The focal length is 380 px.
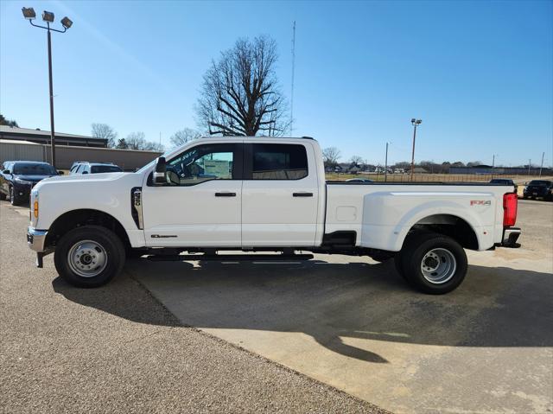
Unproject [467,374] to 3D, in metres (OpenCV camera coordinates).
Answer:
(1.60, 1.41, 3.18)

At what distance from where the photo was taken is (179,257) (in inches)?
209

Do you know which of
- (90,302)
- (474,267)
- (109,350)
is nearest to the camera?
(109,350)

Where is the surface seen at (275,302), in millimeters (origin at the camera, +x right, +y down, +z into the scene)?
(-16, 1209, 4797)

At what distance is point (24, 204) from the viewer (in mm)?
15211

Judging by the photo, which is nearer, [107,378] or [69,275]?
[107,378]

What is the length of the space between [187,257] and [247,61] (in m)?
32.0

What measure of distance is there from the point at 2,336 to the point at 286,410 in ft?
9.48

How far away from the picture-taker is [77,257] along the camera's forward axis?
16.7 ft

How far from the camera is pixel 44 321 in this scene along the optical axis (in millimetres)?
4012

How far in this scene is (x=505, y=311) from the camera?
183 inches

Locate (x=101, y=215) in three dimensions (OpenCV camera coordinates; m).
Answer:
(-2.48, 0.12, 5.34)

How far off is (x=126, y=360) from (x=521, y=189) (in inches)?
1698

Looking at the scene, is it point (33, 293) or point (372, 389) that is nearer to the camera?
point (372, 389)

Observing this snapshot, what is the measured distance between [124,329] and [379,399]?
8.44ft

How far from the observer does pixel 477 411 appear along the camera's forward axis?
2.69 metres

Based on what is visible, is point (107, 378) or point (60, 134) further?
point (60, 134)

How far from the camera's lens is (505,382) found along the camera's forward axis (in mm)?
3068

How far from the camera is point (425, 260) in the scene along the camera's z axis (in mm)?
5379

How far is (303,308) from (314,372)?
56.4 inches

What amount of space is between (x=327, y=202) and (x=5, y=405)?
12.8 ft

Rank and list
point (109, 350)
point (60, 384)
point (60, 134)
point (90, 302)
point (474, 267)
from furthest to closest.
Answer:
1. point (60, 134)
2. point (474, 267)
3. point (90, 302)
4. point (109, 350)
5. point (60, 384)

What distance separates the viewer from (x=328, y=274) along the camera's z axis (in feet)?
20.1
